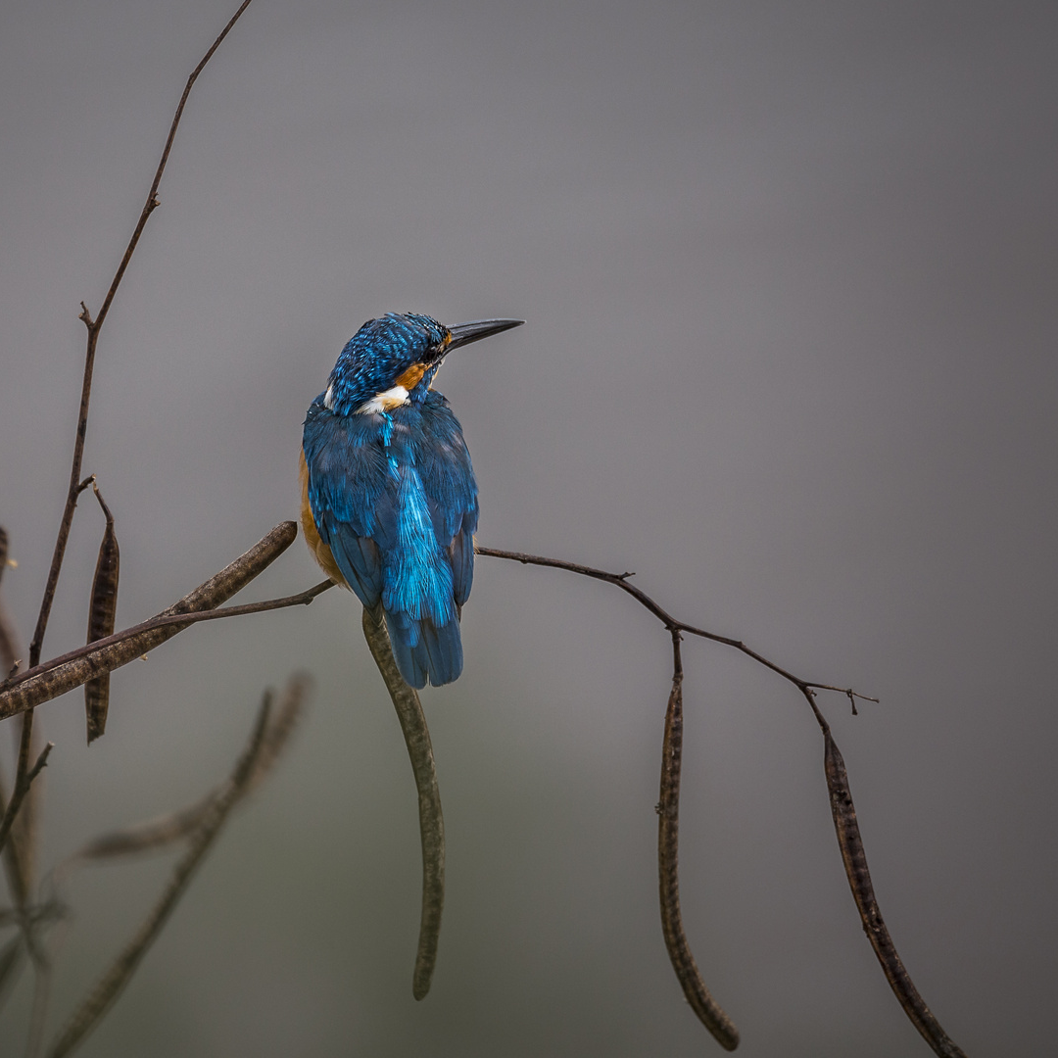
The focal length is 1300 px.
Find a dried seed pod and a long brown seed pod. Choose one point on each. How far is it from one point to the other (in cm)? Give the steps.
Dried seed pod: at (101, 620), depth ≈ 40.9 cm
Long brown seed pod: at (424, 793), depth ≈ 43.3 cm
Gap across the image ≈ 11.8 cm
Depth gap = 43.3 - 40.9 = 2.4 cm
Straight-line distance = sqrt(gap across the image^2 + depth gap^2) = sqrt(11.8^2 + 2.4^2) = 12.0 cm
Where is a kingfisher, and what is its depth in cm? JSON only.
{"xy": [398, 487], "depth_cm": 49.4}
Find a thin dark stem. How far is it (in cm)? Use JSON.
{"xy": [666, 616], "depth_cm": 38.6}
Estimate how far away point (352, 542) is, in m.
0.48
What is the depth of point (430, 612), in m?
0.45
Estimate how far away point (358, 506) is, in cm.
48.7
